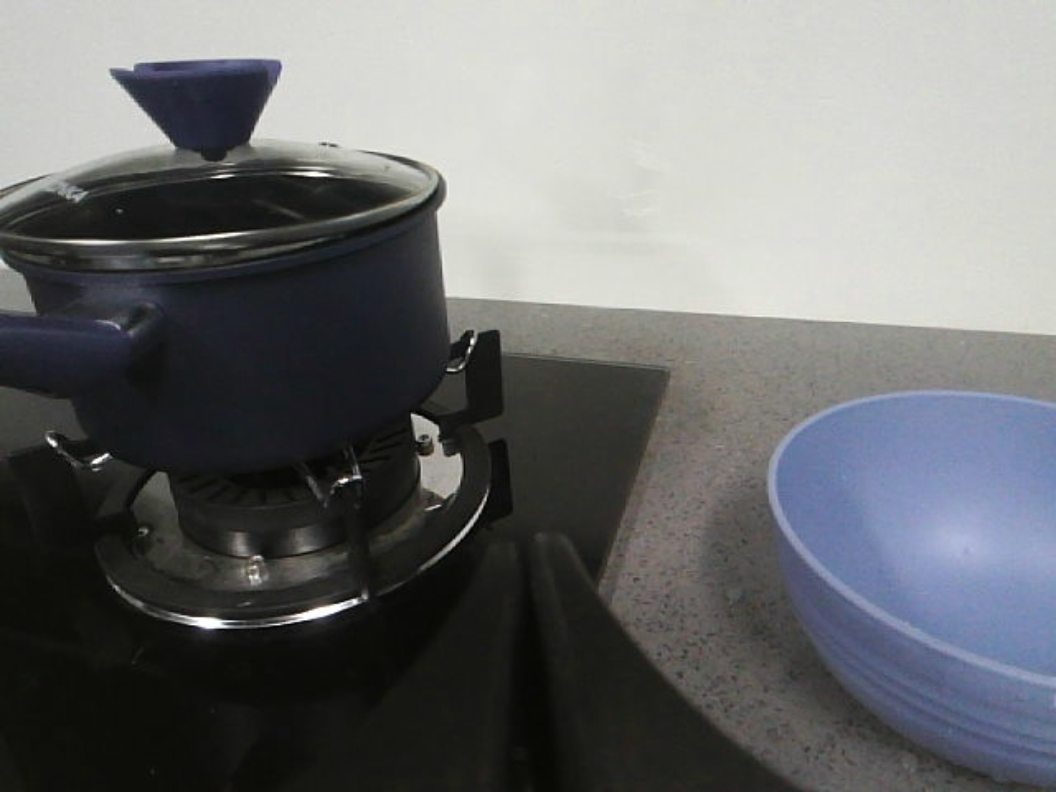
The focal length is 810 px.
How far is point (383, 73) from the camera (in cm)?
57.0
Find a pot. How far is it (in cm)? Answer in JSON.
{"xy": [236, 292], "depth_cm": 26.7}
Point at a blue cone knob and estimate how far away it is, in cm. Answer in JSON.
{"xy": [207, 103], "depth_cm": 29.7}
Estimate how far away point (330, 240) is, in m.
0.273
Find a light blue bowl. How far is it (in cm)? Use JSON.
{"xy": [914, 499], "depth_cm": 32.3}
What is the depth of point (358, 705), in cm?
27.8
